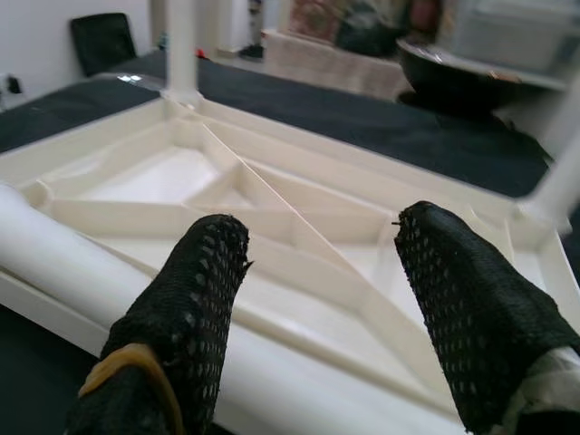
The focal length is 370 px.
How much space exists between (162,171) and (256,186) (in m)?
0.115

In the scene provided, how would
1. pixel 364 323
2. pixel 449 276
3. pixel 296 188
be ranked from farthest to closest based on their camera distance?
1. pixel 296 188
2. pixel 364 323
3. pixel 449 276

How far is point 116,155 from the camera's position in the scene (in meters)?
0.387

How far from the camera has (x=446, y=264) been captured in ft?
0.241

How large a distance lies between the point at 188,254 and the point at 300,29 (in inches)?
45.28

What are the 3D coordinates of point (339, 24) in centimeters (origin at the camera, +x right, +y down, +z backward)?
(14.0, -53.3, -103.9)

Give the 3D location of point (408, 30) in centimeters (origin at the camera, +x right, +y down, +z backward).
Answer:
(34.3, -52.7, -105.7)

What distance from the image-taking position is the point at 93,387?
0.056 meters

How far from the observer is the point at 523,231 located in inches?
14.07

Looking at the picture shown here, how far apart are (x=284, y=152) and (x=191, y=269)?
355 mm

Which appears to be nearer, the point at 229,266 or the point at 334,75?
the point at 229,266

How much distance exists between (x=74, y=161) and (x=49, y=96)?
0.221m

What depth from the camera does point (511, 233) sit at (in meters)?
0.359

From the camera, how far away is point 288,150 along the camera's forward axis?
0.414m

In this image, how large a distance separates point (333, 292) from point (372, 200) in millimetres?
156

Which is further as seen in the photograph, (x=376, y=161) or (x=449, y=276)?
(x=376, y=161)

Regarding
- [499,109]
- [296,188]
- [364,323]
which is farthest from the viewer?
[499,109]

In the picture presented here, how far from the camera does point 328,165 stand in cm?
40.3

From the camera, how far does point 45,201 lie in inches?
10.90

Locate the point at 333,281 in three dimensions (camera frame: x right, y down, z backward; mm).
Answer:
(31, 50, -261)

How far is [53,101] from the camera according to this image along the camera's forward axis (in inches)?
19.61

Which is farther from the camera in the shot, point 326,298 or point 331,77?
point 331,77
